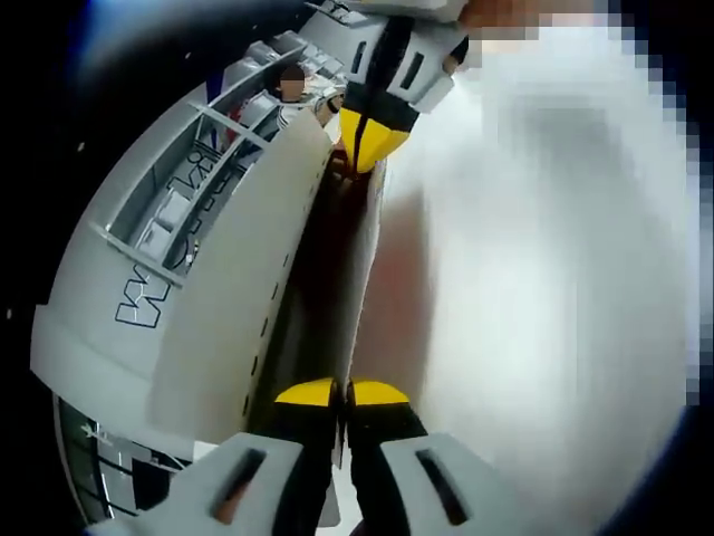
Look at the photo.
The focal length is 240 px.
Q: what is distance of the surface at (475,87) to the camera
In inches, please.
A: 8.6
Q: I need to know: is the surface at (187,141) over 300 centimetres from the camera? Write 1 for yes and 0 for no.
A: 0
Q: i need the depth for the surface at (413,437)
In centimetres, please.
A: 5.8
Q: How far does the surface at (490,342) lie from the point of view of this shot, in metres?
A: 0.110
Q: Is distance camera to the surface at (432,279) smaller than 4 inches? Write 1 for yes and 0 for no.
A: 0
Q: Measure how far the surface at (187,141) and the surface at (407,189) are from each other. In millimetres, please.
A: 2655
